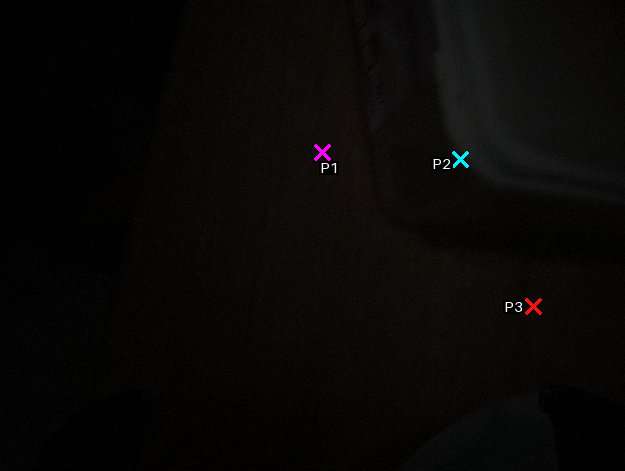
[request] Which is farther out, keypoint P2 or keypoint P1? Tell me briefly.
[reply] Depth comparison of keypoint P2 and keypoint P1: the farther is keypoint P1.
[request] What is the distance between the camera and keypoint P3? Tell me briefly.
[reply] Keypoint P3 sits 27.2 centimetres from the camera.
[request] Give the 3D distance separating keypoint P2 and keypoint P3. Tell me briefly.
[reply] As the crow flies, keypoint P2 to keypoint P3 is 10.1 centimetres.
